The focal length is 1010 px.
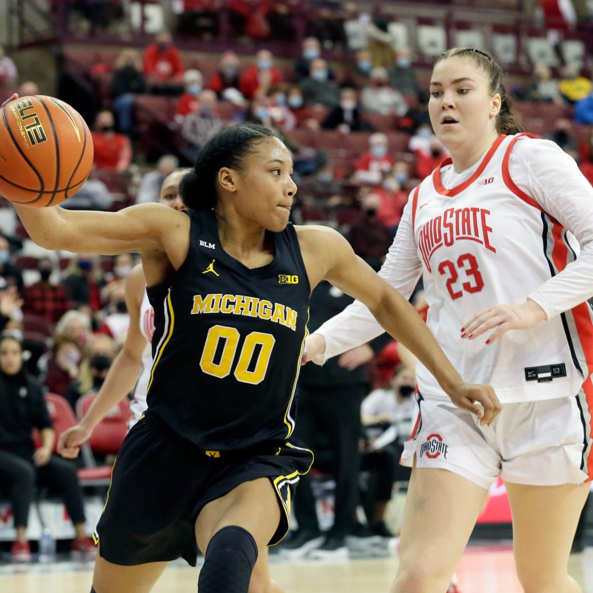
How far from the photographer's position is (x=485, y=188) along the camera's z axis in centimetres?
350

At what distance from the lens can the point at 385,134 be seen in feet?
55.5

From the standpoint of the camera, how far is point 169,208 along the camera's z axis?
3.15m

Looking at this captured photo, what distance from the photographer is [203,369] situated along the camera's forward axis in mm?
3088

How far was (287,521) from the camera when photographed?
3.13 m

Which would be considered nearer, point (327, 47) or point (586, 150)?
point (586, 150)

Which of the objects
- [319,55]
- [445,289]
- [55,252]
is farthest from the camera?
[319,55]

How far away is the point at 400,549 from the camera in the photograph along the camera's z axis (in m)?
3.30

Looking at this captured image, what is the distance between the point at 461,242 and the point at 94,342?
5.61m

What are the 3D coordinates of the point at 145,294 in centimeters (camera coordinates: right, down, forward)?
(-65, -1, 434)

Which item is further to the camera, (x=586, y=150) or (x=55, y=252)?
(x=586, y=150)

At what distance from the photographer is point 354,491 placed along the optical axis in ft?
24.7

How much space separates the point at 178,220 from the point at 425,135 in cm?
1385

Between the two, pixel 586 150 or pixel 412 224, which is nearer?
pixel 412 224

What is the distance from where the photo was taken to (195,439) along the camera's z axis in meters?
3.06

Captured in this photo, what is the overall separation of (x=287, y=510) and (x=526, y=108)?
16.4m

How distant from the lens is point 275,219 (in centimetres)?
321

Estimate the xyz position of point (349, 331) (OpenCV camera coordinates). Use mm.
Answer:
(199, 132, 3775)

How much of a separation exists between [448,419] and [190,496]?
0.94 m

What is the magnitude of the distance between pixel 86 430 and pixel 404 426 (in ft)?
15.9

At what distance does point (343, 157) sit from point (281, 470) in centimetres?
1293

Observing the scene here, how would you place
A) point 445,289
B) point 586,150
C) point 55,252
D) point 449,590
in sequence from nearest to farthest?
point 445,289
point 449,590
point 55,252
point 586,150

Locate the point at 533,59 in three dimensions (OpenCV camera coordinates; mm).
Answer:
(4917, -4927, 20938)
